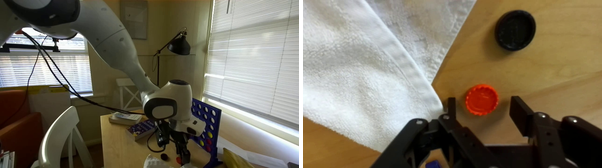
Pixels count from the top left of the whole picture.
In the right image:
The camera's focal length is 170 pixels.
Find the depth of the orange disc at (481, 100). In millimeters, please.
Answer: 162 millimeters.
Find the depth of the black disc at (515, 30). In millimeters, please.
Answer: 134 millimeters.
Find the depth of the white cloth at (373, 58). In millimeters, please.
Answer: 128 millimeters.
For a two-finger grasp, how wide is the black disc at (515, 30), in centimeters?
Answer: 3.1 centimeters.
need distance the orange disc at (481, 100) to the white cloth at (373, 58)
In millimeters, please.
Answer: 99 millimeters.
